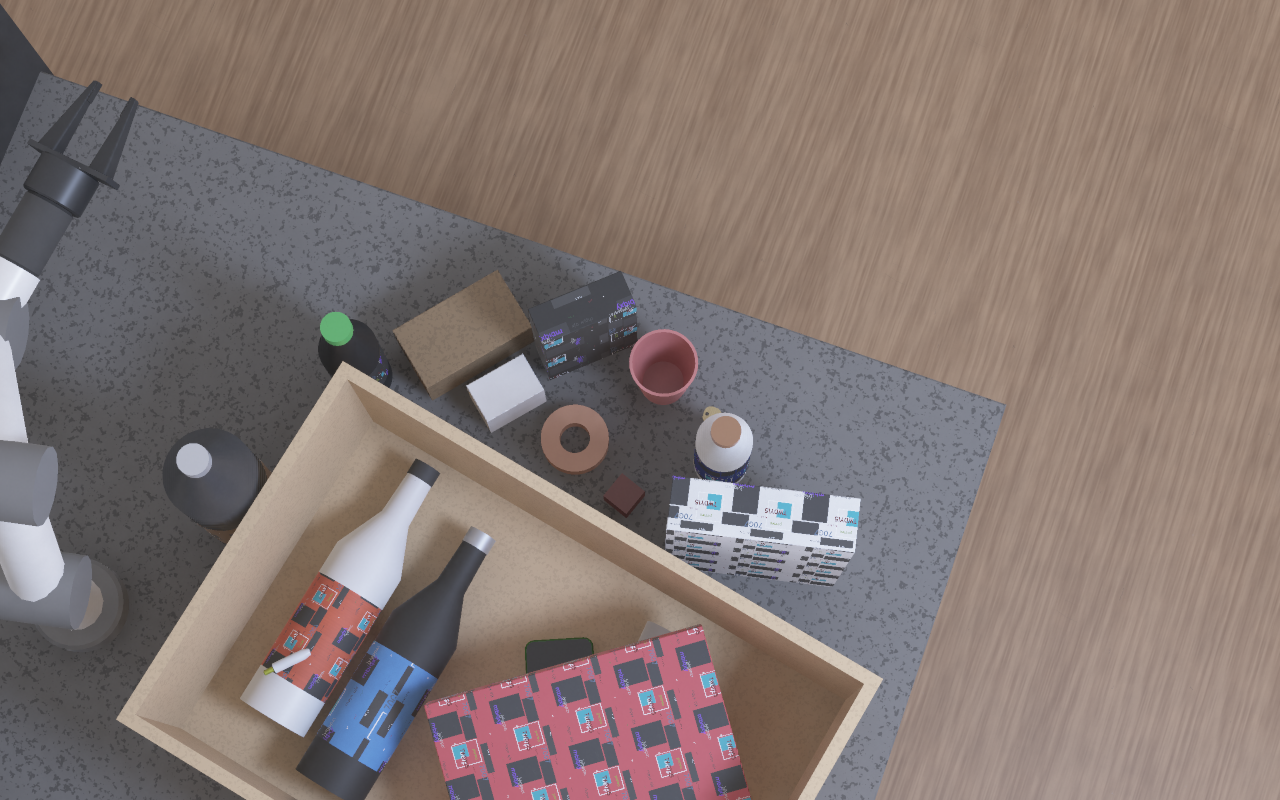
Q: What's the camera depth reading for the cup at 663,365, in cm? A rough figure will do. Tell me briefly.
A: Estimated at 247cm.
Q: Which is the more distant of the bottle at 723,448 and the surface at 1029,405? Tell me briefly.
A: The surface at 1029,405, by depth.
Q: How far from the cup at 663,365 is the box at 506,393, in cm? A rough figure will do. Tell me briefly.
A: Around 18cm, point to point.
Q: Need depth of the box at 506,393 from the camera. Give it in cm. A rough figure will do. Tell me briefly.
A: It's 241cm away.
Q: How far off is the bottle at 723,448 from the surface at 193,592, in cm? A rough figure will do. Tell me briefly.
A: Roughly 58cm in a straight line.
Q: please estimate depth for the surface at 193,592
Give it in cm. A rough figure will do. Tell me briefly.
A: The depth is 243cm.
